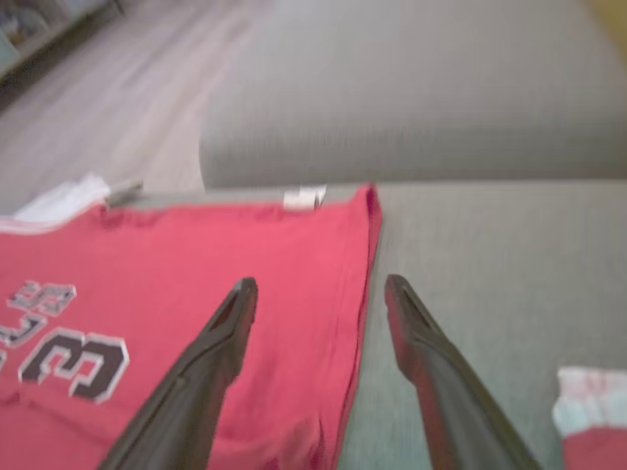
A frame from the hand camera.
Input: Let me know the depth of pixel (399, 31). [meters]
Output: 0.445
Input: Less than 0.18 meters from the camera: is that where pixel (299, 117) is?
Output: No
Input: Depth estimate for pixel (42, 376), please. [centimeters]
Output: 19.5
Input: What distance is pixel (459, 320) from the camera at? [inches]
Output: 6.9
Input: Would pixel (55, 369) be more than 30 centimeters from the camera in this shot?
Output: No
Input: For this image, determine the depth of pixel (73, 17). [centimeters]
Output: 203.5
